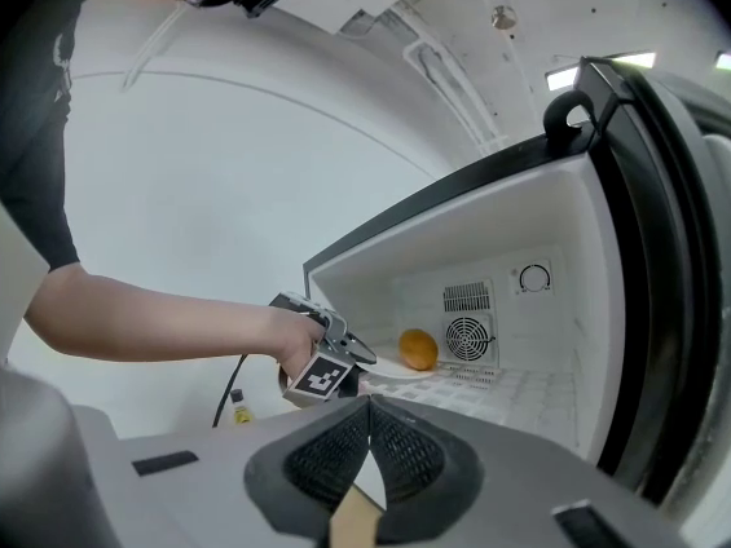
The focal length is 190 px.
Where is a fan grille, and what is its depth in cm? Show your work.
Pixel: (467, 340)
Opposite edges: (447, 327), (487, 349)
Span in the image = sqrt((487 - 447)**2 + (349 - 327)**2) = 46 px
Real span ~ 7.9 cm
Distance from the camera = focal length * real span / span in the image = 190 * 7.9 / 46 = 32.6 cm
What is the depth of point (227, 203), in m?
0.47
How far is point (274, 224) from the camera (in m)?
0.58
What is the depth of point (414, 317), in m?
0.41
